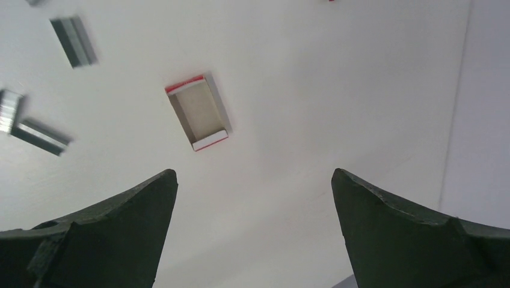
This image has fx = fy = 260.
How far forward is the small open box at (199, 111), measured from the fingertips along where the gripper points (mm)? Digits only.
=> 107
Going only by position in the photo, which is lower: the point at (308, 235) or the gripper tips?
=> the point at (308, 235)
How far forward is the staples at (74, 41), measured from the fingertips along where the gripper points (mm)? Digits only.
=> 104
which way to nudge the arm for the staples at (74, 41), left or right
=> left
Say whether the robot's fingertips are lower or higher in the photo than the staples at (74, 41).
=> lower
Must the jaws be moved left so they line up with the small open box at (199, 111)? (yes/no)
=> yes
